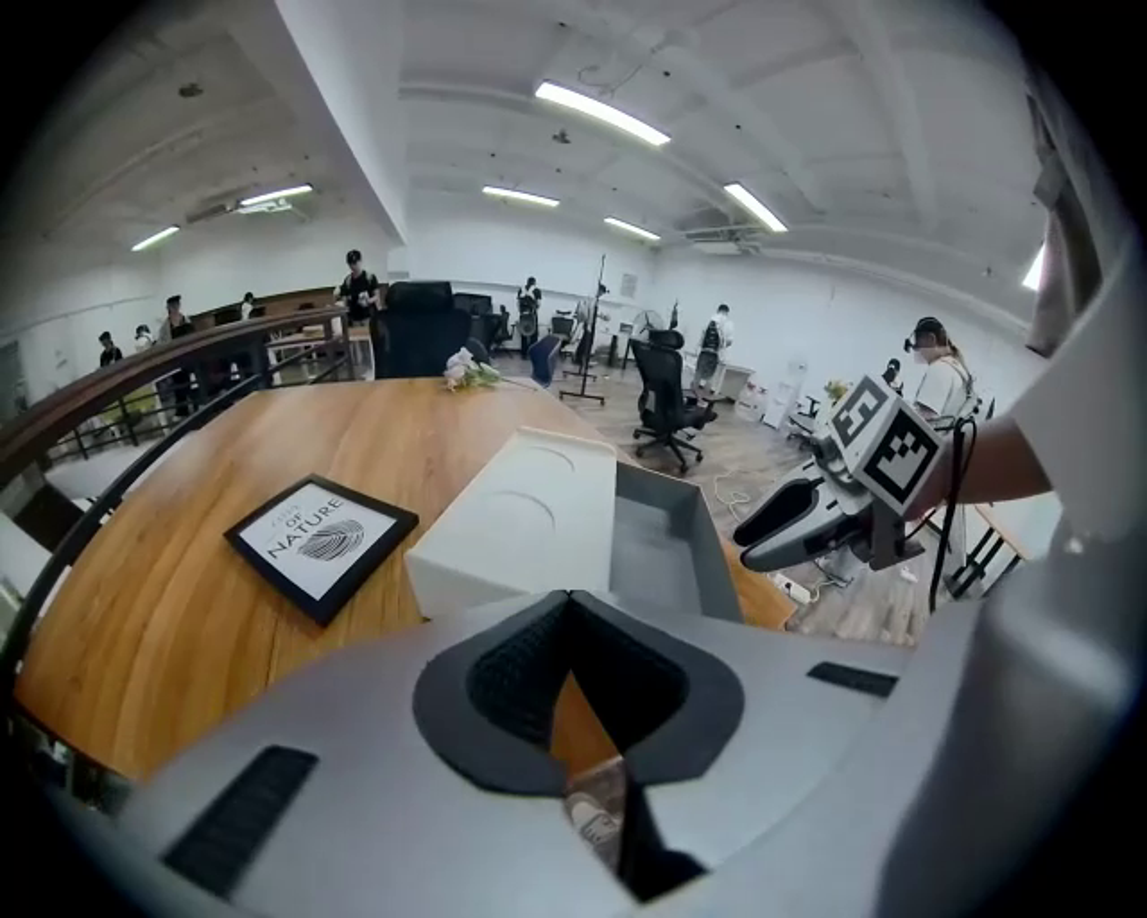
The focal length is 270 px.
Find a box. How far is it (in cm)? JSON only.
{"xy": [518, 519], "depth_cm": 22.6}
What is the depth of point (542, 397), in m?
0.80
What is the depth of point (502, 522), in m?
0.22
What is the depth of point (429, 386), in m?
0.76
